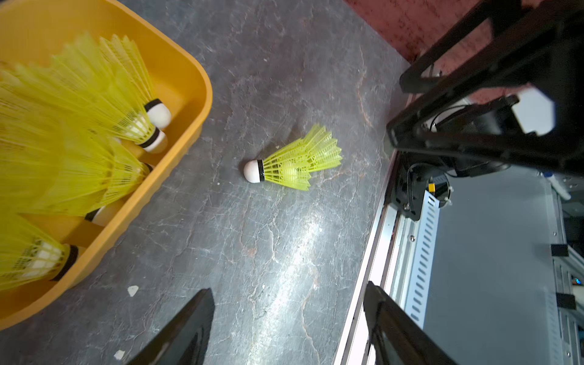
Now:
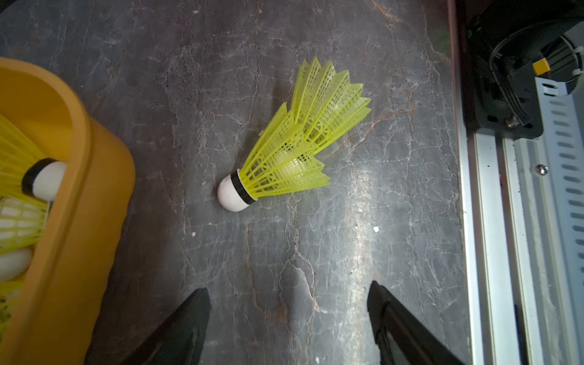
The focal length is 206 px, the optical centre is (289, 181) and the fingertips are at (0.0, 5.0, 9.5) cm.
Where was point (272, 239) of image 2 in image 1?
[262, 208]
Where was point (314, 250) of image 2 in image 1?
[283, 225]
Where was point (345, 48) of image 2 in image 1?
[338, 125]
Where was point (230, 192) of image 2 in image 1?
[255, 169]
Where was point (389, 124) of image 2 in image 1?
[347, 177]
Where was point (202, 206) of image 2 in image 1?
[229, 171]
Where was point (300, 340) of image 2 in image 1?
[258, 271]
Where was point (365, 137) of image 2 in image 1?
[332, 178]
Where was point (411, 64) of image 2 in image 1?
[369, 152]
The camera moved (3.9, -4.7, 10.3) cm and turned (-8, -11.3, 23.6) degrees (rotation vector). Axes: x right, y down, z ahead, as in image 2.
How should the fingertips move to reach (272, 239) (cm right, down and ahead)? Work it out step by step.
Match in image 1: (262, 208)
Lens distortion: small
With the camera's turn undone = (262, 208) rotated by (8, 11.3, -23.6) degrees = (309, 180)
Disparity in y = 180 − 239 = -59 px
Pixels from centre = 180 − 181 = -1 px
Depth = (focal length × move down − pixels from centre × move ahead) ÷ disparity = (206 × (-4.7) − (-1) × 10.3) ÷ (-59) = (-968.2 − (-10.3)) ÷ (-59) = -957.9 ÷ (-59) = 16.2 cm
Right of the camera ≈ -1.3 cm
Down from the camera ≈ 4.3 cm
Offset = (right, down, depth) − fingertips = (-1.3, 4.3, 16.2) − (0.0, 5.0, 9.5) = (-1.3, -0.7, 6.7) cm
Between the fingers? no
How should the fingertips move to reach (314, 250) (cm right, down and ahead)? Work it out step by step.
Match in image 1: (283, 225)
Lens distortion: small
With the camera's turn undone = (283, 225) rotated by (8, 11.3, -23.6) degrees = (335, 187)
Disparity in y = 187 − 250 = -63 px
Pixels from centre = 187 − 181 = 6 px
Depth = (focal length × move down − pixels from centre × move ahead) ÷ disparity = (206 × (-4.7) − 6 × 10.3) ÷ (-63) = (-968.2 − 61.8) ÷ (-63) = -1030 ÷ (-63) = 16.3 cm
Right of the camera ≈ 2.0 cm
Down from the camera ≈ 5.1 cm
Offset = (right, down, depth) − fingertips = (2.0, 5.1, 16.3) − (0.0, 5.0, 9.5) = (2.0, 0.1, 6.8) cm
Between the fingers? no
